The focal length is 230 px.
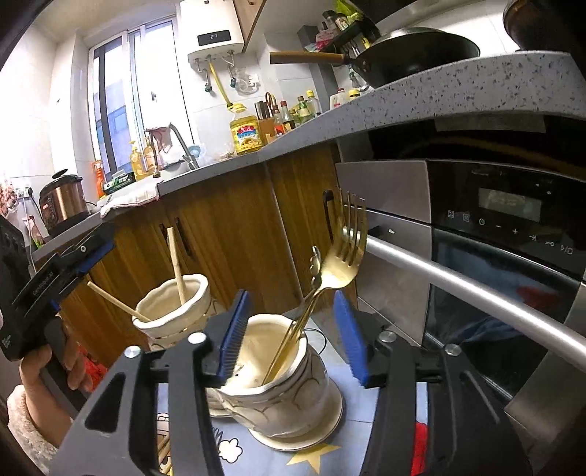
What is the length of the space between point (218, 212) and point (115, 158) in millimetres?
1070

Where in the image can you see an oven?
(494, 256)

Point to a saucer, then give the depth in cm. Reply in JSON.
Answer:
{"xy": [330, 428], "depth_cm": 14.5}

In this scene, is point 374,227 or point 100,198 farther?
point 100,198

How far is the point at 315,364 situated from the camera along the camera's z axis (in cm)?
14.7

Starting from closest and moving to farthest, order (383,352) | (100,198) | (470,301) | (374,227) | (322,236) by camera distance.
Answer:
(383,352) → (470,301) → (374,227) → (322,236) → (100,198)

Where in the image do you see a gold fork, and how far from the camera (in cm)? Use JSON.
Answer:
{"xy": [342, 263], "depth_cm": 13.2}

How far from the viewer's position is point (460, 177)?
0.166 metres

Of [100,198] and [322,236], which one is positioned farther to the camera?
[100,198]

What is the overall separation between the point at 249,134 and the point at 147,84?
0.954 metres

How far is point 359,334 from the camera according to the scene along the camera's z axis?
0.081 m

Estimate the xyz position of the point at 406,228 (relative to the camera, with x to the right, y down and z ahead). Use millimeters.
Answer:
(153, -15, 269)

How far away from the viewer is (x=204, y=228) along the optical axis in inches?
30.92

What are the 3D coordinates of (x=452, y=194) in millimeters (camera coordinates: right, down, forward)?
(166, -47, 184)

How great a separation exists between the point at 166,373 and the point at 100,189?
5.152 feet

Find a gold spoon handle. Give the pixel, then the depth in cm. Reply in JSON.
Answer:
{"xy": [316, 270], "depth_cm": 14.4}

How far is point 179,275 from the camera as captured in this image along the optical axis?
20.8 cm

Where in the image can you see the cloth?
(227, 450)

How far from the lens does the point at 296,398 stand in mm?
124

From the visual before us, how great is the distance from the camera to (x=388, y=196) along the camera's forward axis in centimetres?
28.2

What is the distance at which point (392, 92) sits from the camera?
168mm

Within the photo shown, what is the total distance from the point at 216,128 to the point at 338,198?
3.585 ft
